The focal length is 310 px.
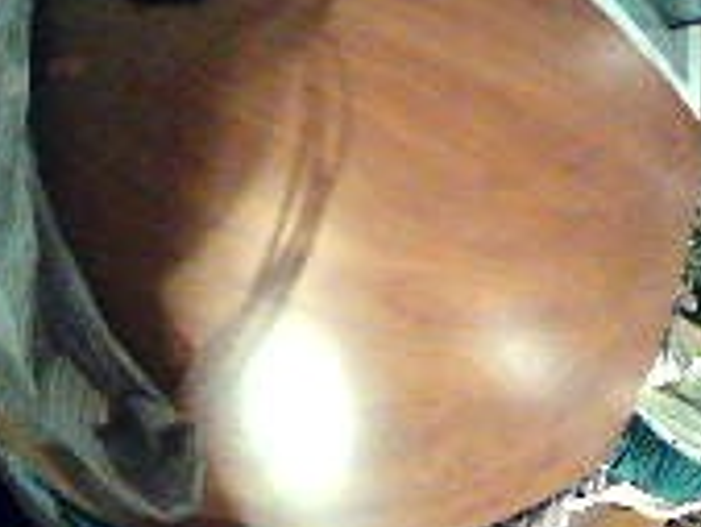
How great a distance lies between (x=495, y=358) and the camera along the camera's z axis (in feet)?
0.767

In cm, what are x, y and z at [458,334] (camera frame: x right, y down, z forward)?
(7.2, 5.2, 21.6)

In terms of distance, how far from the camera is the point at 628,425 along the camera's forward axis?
25.13 inches

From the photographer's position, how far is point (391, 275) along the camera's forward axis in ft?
0.620

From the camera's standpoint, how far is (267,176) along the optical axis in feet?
0.517

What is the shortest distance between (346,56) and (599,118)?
21.7cm

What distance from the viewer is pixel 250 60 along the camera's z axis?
13.6 centimetres

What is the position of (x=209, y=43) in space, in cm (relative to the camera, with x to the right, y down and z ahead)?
(-7.8, -9.6, 12.9)

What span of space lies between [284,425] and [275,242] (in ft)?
0.402

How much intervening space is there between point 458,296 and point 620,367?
0.304m

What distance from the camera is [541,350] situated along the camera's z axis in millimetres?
246

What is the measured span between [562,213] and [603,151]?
0.250 ft

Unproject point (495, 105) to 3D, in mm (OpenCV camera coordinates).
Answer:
(88, -98, 164)

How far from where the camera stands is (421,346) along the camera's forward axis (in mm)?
211

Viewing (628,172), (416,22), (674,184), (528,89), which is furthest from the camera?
(674,184)

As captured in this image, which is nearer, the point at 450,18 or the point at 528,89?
the point at 450,18

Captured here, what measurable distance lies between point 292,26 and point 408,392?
235 millimetres

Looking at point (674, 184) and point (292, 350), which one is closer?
point (292, 350)

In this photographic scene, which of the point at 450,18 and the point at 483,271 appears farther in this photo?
the point at 483,271

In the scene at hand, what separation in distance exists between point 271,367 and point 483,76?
218 mm

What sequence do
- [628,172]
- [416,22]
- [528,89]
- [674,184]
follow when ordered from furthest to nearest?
[674,184] → [628,172] → [528,89] → [416,22]

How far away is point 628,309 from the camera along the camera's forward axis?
0.273 m

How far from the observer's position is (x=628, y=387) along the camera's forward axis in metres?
0.336
